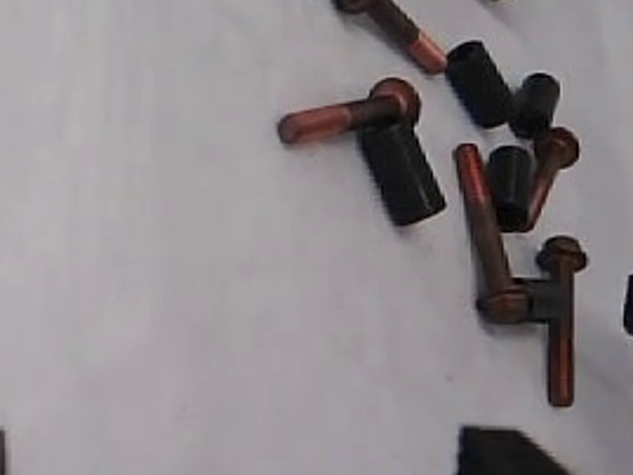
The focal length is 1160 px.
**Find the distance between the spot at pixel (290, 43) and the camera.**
15.3 inches

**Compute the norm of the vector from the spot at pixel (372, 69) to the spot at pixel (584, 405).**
6.8 inches

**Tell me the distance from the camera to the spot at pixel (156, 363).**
11.1 inches

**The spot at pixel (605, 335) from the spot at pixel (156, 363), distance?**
12.3 inches

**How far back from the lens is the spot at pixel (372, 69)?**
17.1 inches

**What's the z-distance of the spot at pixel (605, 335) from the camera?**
21.4 inches

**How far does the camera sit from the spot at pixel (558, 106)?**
23.5 inches

